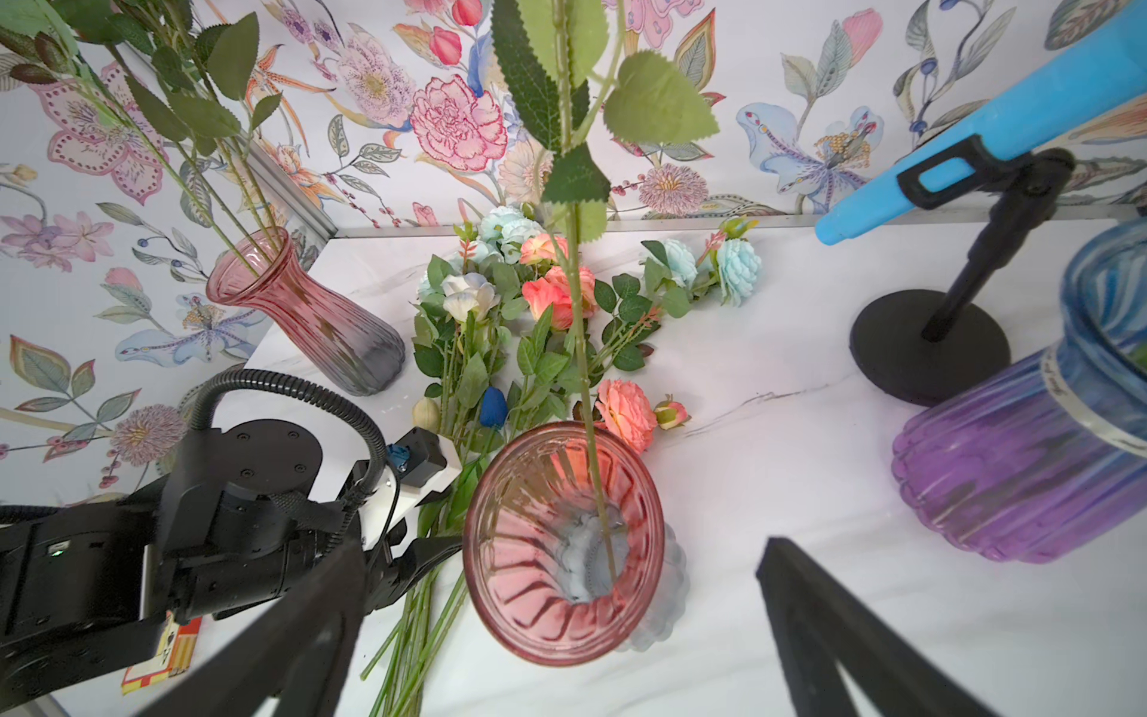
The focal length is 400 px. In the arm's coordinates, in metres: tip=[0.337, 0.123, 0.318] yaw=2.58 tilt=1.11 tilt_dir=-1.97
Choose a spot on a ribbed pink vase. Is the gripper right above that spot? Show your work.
Ribbed pink vase: pixel (515, 597)
Going straight down, the gripper lands at: (628, 607)
Offset right in the picture: about -0.056 m
Offset up in the picture: about 0.005 m
Picture right, in the arm's axes = (cos(yaw), sin(yaw)) = (cos(2.58), sin(2.58)) = (-0.846, 0.533)
Picture up, in the arm's axes = (-sin(yaw), cos(yaw)) = (-0.533, -0.846)
Move = offset right * picture right + offset up * picture up = -0.056 * (-0.846, 0.533) + 0.005 * (-0.533, -0.846) = (0.045, -0.034) m
Target = tip + move = (0.337, 0.123) + (0.045, -0.034) = (0.382, 0.089) m
Distance to move = sqrt(0.045^2 + (-0.034)^2) = 0.056 m
Lined up (within 0.02 m)? 0.056 >= 0.02, so no
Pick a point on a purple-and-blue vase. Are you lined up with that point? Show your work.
Purple-and-blue vase: pixel (1024, 471)
Going straight down, the gripper lands at: (628, 607)
Offset right in the picture: about 0.223 m
Offset up in the picture: about 0.070 m
Picture right, in the arm's axes = (cos(yaw), sin(yaw)) = (cos(2.58), sin(2.58)) = (-0.846, 0.533)
Picture up, in the arm's axes = (-sin(yaw), cos(yaw)) = (-0.533, -0.846)
Move = offset right * picture right + offset up * picture up = 0.223 * (-0.846, 0.533) + 0.070 * (-0.533, -0.846) = (-0.226, 0.060) m
Target = tip + move = (0.337, 0.123) + (-0.226, 0.060) = (0.111, 0.183) m
Distance to move = sqrt((-0.226)^2 + 0.060^2) = 0.234 m
Lined up (within 0.02 m)? 0.234 >= 0.02, so no
